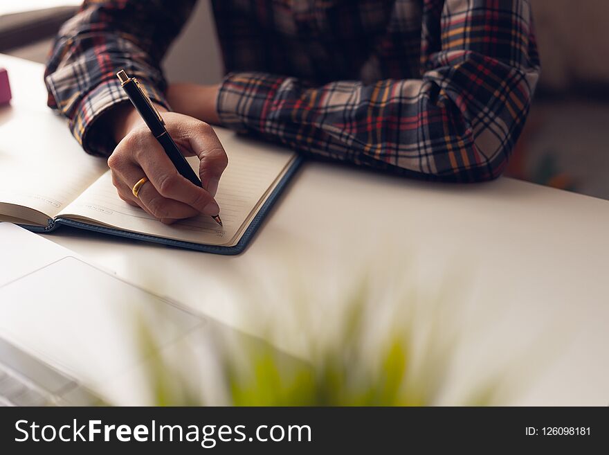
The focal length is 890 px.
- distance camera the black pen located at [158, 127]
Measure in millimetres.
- 612 millimetres
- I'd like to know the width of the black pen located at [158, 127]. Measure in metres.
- 0.010 metres
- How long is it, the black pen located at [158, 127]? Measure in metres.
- 0.126 metres
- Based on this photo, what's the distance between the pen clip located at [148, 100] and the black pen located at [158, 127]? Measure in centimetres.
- 2.0 centimetres
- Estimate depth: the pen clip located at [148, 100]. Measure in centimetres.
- 61.2 centimetres
